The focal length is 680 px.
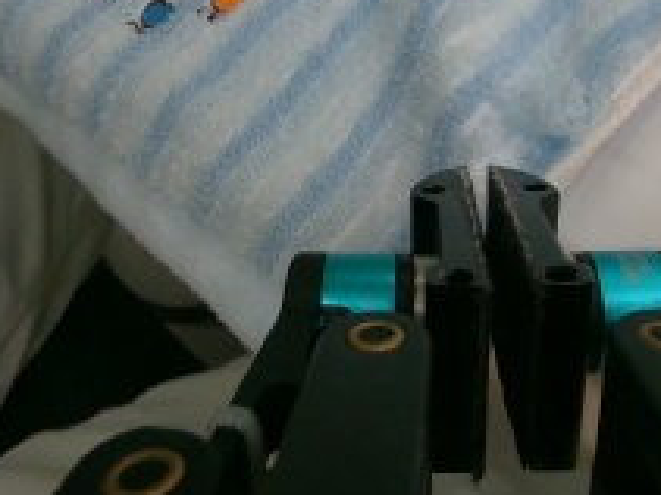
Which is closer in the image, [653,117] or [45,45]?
[653,117]

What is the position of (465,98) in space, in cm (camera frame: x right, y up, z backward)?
(2.2, 2.4, -10.6)

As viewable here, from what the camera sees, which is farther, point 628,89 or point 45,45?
point 45,45

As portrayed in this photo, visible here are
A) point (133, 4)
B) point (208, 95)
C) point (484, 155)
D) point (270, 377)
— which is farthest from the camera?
point (133, 4)

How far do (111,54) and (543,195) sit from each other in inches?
3.86

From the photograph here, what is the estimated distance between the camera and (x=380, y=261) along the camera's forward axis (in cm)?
8.0

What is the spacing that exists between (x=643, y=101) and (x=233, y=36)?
82 mm

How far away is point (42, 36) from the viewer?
0.153 meters

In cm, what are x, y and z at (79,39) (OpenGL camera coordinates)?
(-5.3, 4.5, -14.8)

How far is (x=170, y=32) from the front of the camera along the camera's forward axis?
14.3 cm

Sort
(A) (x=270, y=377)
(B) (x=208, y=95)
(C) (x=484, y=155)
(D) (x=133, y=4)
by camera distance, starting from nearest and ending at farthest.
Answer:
(A) (x=270, y=377), (C) (x=484, y=155), (B) (x=208, y=95), (D) (x=133, y=4)

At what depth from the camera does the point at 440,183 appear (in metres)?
0.093

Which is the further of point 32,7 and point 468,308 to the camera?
point 32,7

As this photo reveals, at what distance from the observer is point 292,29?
0.447 ft

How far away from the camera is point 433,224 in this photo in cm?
8.9

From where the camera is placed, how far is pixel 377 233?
0.104 m

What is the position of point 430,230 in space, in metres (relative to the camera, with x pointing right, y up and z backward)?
(0.013, 0.002, -0.090)

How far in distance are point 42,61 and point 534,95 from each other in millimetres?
106

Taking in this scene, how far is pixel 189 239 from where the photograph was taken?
0.123m

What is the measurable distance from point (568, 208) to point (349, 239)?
3.6cm

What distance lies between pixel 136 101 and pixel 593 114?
0.279ft

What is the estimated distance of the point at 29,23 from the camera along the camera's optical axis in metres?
0.157

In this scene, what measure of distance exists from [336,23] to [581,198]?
0.065 metres
